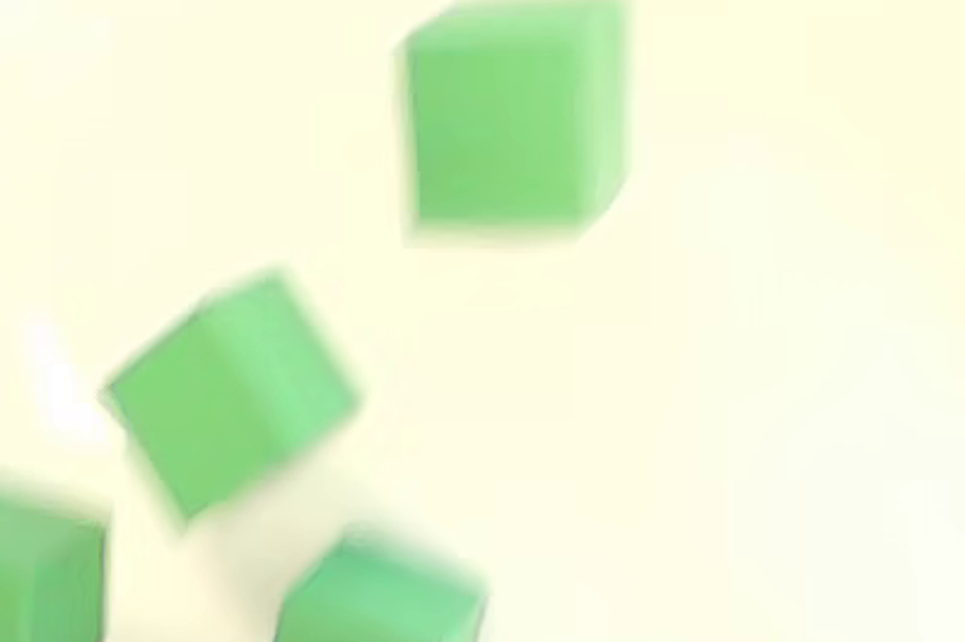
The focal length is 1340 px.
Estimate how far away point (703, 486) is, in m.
0.174
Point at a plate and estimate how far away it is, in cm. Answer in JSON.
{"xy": [835, 418], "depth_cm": 16.7}
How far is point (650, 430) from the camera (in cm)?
17.4
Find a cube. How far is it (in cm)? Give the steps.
Pixel: (512, 78)
Edges: (412, 111), (624, 107)
Size in pixels = √((624 - 412)² + (111 - 107)²) = 212 px
True size ≈ 2.8 cm
Distance = focal length · true size / size in pixels = 1340 · 2.8 / 212 = 17.7 cm
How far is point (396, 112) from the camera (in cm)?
17.3
